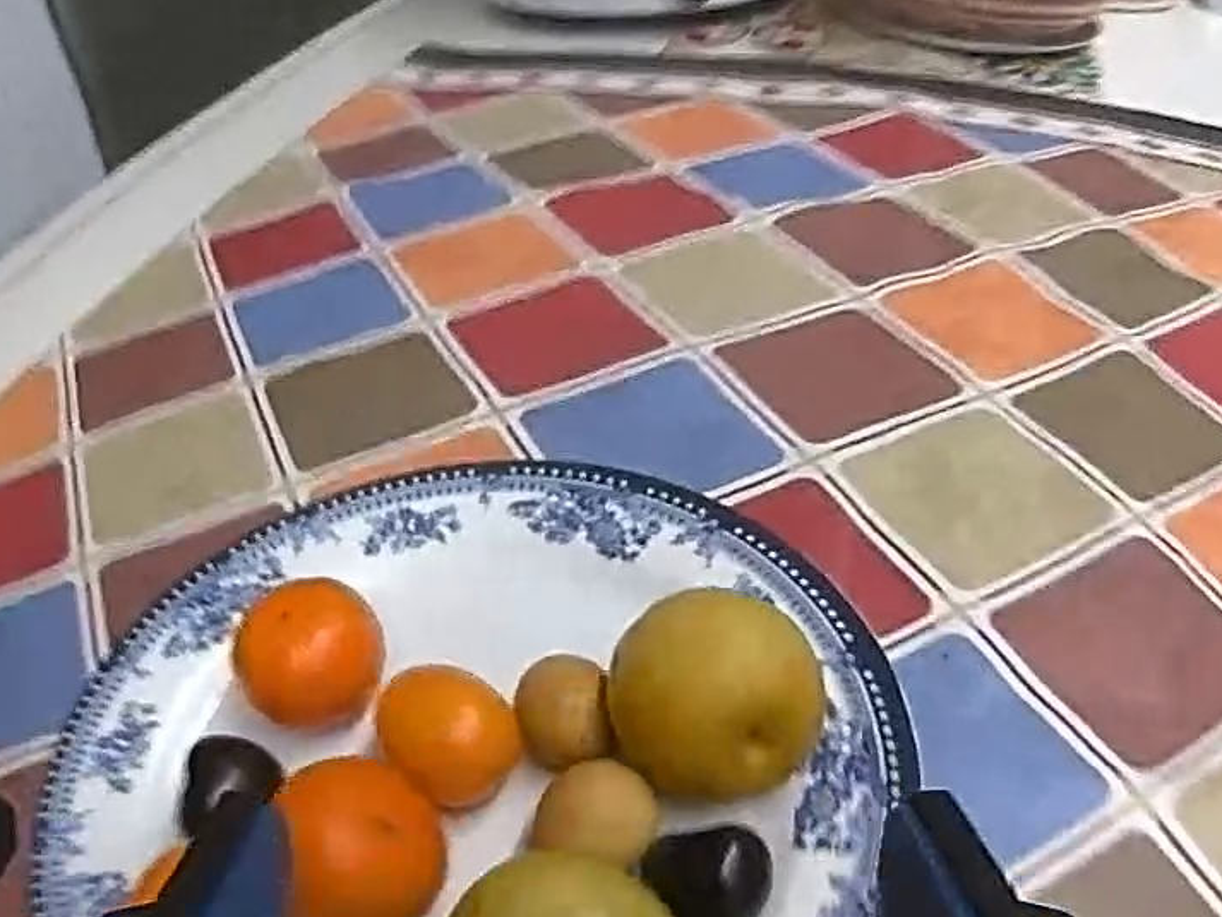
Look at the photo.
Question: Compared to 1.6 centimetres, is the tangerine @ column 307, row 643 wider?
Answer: yes

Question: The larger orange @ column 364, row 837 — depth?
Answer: 20.7 centimetres

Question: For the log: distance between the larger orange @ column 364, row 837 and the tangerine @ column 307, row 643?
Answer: 6.2 centimetres

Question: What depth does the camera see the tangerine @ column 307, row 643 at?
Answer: 25.3 centimetres

